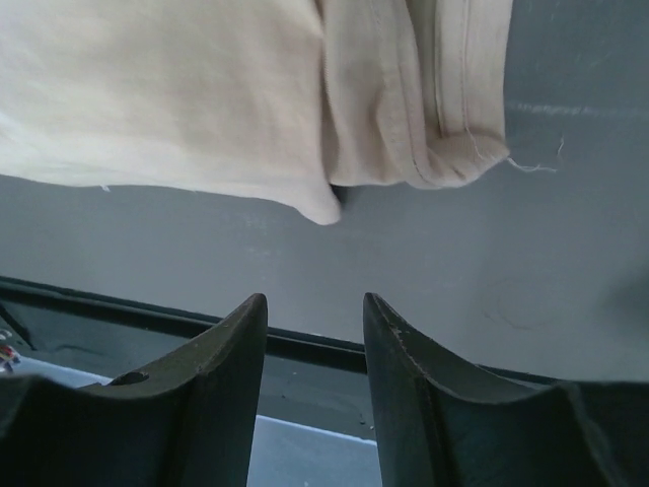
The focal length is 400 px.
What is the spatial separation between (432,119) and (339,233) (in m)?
0.082

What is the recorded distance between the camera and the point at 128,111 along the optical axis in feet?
0.522

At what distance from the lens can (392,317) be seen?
117 millimetres

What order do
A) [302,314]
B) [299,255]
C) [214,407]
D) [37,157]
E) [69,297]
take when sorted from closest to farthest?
[214,407] → [37,157] → [299,255] → [302,314] → [69,297]

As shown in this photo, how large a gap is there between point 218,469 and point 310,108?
112 millimetres

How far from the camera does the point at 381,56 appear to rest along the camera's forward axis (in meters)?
0.133

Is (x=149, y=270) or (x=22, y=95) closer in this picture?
(x=22, y=95)

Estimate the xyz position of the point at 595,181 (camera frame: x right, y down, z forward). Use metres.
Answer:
(0.112, -0.027, 0.162)

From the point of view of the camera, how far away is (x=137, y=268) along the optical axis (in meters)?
0.292

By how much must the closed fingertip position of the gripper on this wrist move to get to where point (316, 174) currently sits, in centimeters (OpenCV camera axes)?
(0.1, -4.8, 0.5)

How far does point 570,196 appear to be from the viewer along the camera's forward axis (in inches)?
6.66

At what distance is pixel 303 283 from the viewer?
0.838ft

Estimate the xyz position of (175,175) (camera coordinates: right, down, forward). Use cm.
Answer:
(-6.6, -3.2, 17.7)

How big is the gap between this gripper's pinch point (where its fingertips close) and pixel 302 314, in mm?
133

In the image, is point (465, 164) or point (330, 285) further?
point (330, 285)

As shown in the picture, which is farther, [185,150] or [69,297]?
[69,297]

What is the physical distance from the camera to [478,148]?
150 millimetres

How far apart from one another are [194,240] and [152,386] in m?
0.196

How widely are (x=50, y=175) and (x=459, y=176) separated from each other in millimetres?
203

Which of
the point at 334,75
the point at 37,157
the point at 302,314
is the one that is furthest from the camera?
the point at 302,314

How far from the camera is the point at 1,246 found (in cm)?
32.0

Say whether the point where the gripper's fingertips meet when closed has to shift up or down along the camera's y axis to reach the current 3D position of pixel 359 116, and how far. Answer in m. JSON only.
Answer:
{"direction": "up", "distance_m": 0.065}

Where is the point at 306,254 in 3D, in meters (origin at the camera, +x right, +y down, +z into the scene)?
(-0.010, 0.004, 0.236)

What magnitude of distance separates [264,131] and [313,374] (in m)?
0.236

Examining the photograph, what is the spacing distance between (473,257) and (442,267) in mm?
17

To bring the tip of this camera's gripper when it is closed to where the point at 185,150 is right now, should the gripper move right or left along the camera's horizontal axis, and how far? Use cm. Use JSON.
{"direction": "left", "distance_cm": 5.3}

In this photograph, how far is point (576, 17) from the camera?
12.7cm
